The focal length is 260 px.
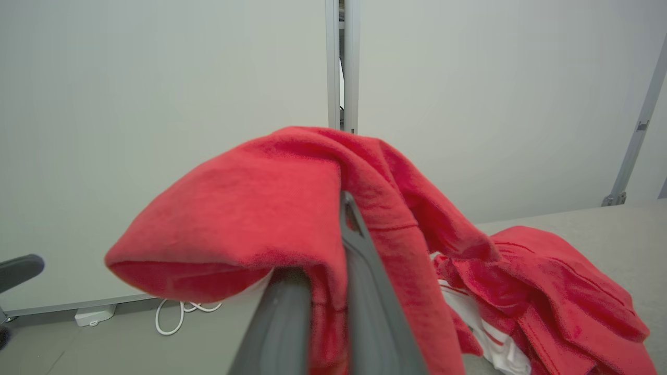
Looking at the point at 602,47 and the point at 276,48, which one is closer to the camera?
the point at 276,48

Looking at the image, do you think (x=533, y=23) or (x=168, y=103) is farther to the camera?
(x=533, y=23)

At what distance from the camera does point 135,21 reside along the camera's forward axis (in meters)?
0.492

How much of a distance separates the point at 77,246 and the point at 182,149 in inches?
15.13

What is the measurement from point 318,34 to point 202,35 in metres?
0.246

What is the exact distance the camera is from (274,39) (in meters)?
0.556

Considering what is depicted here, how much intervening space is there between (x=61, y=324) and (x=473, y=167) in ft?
4.363

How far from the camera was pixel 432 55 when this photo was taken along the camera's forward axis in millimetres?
632

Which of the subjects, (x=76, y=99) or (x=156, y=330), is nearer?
(x=76, y=99)

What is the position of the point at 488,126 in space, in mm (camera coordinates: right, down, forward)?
(464, -175, 739)

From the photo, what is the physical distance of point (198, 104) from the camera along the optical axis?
573mm

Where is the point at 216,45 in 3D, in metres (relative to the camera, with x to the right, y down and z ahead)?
(-0.245, -0.302, 0.538)

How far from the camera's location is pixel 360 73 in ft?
2.029

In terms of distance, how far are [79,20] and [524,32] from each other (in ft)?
3.385

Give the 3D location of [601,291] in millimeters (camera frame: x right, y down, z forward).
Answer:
(229, 89, 201)

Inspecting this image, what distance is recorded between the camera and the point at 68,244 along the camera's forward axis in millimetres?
622

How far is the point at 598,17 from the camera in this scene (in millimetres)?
671

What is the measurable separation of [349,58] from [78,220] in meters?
0.774

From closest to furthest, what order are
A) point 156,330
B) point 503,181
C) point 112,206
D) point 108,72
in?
1. point 108,72
2. point 112,206
3. point 156,330
4. point 503,181

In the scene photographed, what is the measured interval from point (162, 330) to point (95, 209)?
373 mm

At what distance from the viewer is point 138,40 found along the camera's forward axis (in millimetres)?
505

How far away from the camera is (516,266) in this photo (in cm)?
20.6

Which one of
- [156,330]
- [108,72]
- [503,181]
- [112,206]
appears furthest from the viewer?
[503,181]
